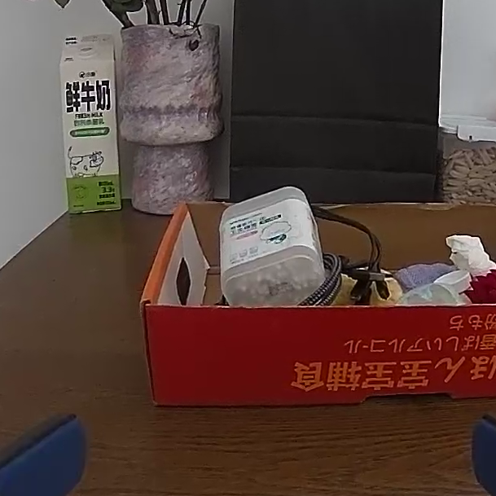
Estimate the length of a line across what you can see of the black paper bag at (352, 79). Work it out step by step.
Physical span: about 24.8 cm
Edge pixels: (231, 78), (439, 81)
Span in the image = sqrt((439 - 231)^2 + (81 - 78)^2) = 208 px
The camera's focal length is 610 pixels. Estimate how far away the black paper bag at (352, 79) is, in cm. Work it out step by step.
Distance from the camera = focal length * physical span / span in the image = 610 * 24.8 / 208 = 72.7 cm
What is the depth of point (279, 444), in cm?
33.8
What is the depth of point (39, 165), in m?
0.850
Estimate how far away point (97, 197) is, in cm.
77.0
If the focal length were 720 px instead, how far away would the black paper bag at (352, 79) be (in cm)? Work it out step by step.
Distance from the camera = focal length * physical span / span in the image = 720 * 24.8 / 208 = 85.8 cm
